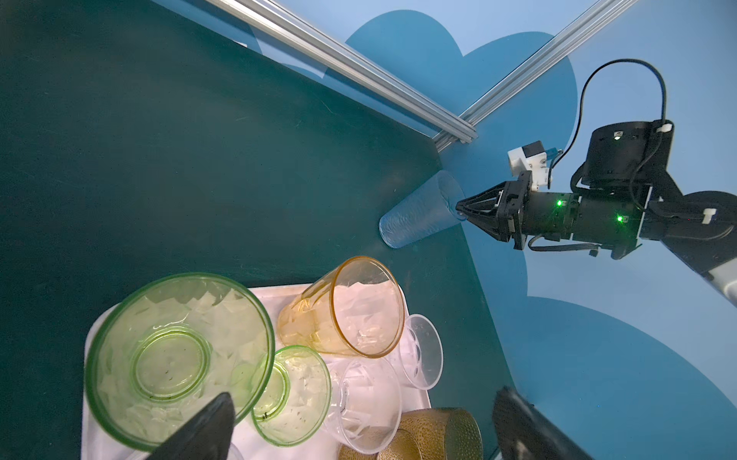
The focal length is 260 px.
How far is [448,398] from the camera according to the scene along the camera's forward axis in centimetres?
45.7

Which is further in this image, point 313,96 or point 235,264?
point 313,96

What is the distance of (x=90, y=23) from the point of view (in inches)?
10.61

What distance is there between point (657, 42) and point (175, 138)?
2.509ft

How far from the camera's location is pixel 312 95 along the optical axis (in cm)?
45.6

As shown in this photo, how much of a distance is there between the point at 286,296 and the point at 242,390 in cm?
16.6

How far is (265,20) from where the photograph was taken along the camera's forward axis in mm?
347

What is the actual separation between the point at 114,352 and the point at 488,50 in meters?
0.675

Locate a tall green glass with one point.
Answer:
[175, 358]

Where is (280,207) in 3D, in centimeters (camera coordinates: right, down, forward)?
(-11.4, -4.6, 34.9)

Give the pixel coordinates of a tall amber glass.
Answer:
(350, 311)

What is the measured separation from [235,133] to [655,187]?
48.1 centimetres

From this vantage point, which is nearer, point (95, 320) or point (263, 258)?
point (95, 320)

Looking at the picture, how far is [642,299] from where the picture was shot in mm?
470

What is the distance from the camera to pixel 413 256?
50.9 cm

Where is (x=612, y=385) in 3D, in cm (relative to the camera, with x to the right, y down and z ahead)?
(48.6, 25.9, 50.2)

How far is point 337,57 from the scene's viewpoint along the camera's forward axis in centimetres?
42.0

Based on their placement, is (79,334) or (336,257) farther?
(336,257)

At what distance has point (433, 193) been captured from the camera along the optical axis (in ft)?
1.229
